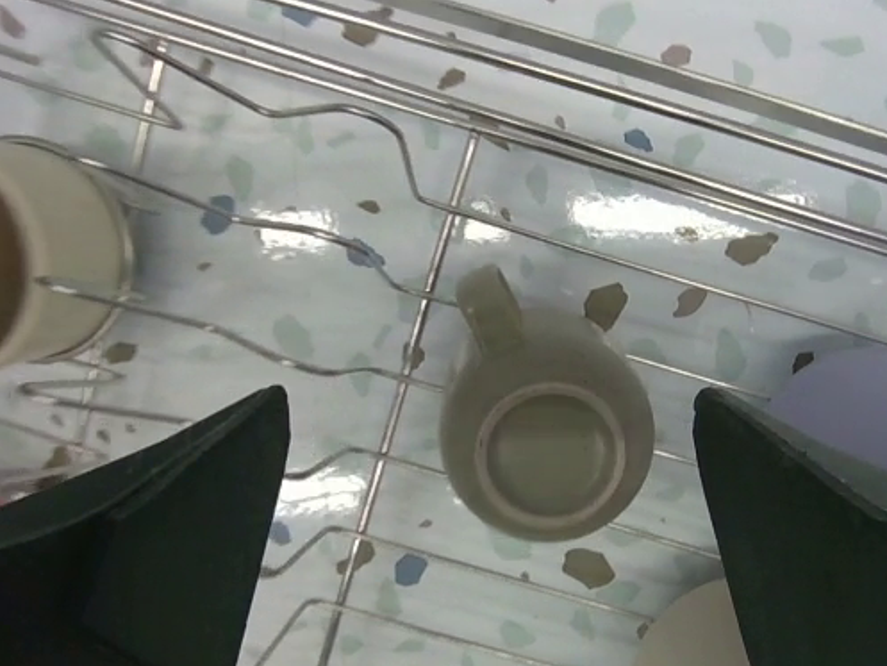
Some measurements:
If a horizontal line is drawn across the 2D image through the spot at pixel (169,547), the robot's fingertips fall above it.
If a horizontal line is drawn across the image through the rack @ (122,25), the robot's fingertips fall below it.
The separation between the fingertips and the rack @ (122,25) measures 21.3 cm.
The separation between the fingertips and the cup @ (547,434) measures 4.1 cm.
